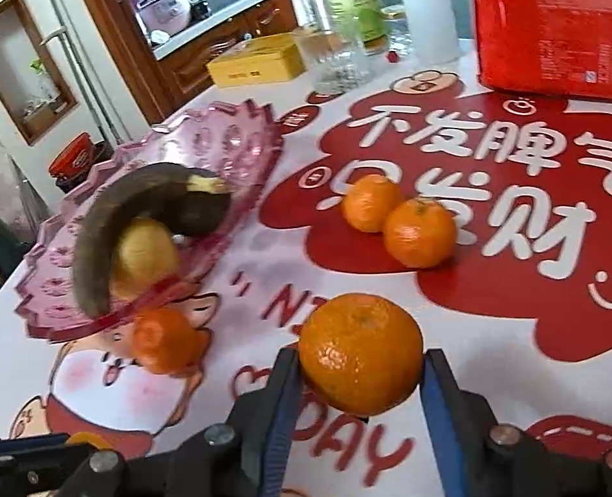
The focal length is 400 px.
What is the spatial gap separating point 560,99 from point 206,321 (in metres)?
0.39

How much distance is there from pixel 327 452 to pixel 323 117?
35.2 centimetres

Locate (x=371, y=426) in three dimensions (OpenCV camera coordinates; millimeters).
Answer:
(31, 92, 187)

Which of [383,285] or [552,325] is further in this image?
[383,285]

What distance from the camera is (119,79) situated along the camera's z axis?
126.6cm

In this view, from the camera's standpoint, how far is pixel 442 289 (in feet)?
0.74

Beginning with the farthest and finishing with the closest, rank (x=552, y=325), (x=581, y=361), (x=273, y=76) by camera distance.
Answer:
(x=273, y=76) → (x=552, y=325) → (x=581, y=361)

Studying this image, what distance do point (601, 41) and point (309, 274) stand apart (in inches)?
13.41

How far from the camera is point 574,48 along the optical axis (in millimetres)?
273

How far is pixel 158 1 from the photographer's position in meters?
1.21

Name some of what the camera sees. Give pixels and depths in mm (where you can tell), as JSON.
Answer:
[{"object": "larger orange mandarin", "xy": [360, 353], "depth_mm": 104}, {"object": "glass", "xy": [336, 60]}, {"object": "yellow tin", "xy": [255, 60], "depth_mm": 558}]

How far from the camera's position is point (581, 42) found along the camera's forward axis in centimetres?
26.4

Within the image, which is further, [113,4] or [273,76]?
[113,4]

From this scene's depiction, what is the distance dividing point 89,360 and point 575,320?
36.0 cm

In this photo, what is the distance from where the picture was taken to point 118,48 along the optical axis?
42.82 inches

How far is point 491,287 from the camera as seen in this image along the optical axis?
21.5 cm

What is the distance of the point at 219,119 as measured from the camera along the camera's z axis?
375 millimetres

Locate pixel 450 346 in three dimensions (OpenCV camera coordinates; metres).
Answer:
(0.078, 0.054, 0.201)
